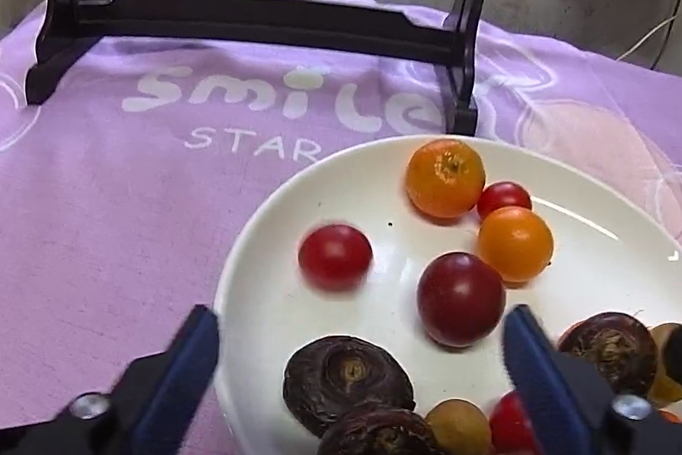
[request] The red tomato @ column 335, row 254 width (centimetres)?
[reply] 3.3cm
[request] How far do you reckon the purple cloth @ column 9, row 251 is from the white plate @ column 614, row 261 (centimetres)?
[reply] 34.2cm
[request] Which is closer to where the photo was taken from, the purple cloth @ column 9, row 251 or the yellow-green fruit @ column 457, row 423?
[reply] the yellow-green fruit
